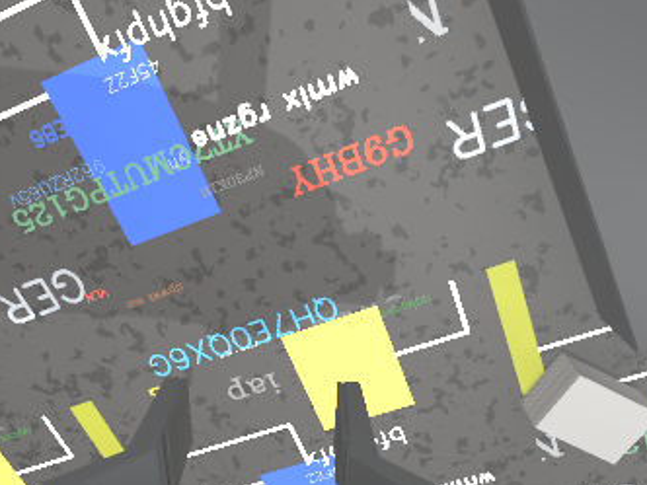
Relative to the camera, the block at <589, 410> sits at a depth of 193 mm.
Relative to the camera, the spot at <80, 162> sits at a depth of 174 mm.
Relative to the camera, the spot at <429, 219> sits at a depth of 182 mm.
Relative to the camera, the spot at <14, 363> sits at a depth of 203 mm.
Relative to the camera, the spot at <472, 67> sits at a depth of 164 mm.
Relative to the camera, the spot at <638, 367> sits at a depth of 205 mm.
